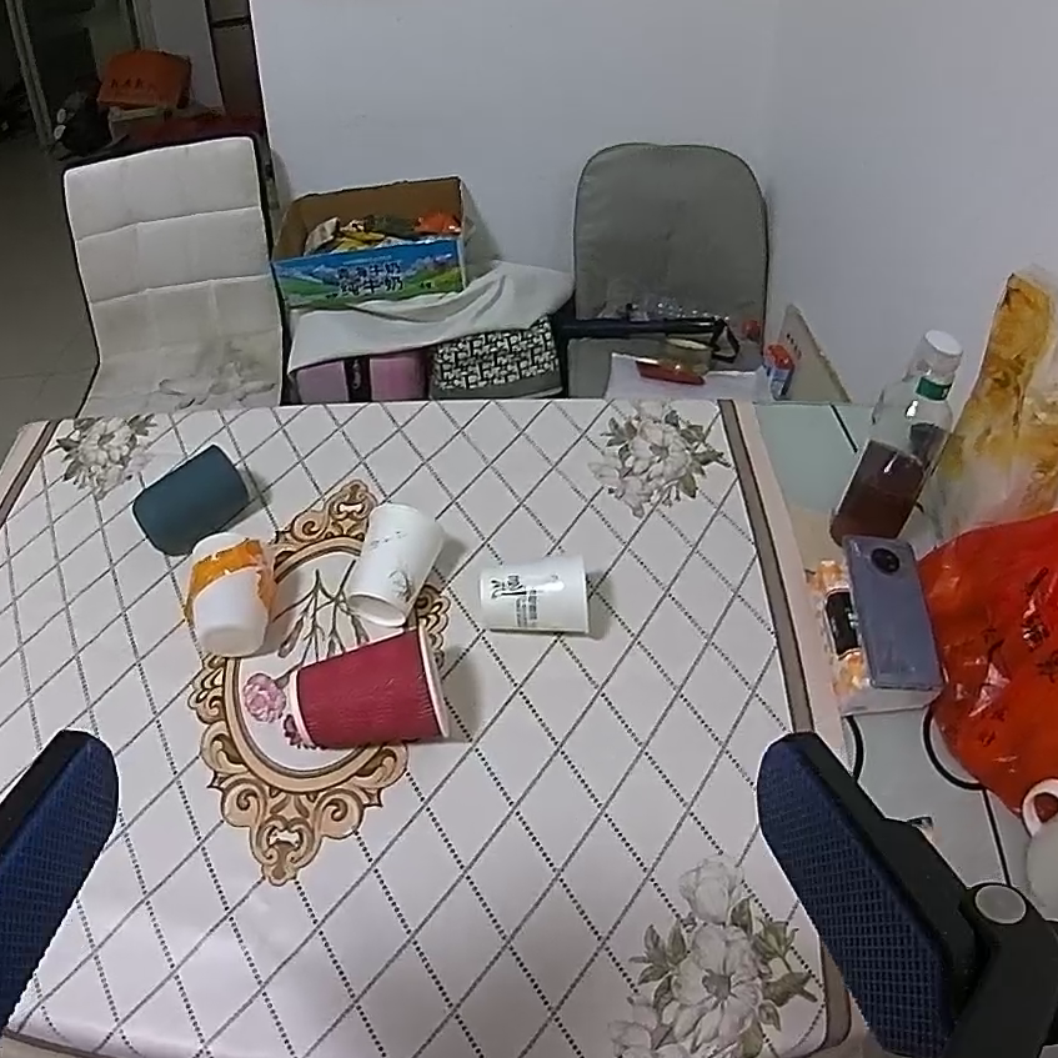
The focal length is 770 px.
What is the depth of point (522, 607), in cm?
62.4
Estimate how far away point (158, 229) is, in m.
1.345
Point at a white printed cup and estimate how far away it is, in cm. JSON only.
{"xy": [536, 596], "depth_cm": 61.9}
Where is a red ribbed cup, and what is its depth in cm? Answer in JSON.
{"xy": [371, 691], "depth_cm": 55.0}
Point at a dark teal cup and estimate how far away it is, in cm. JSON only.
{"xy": [191, 497], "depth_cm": 72.1}
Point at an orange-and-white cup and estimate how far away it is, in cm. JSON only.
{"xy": [229, 590], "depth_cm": 62.8}
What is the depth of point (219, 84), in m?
3.602
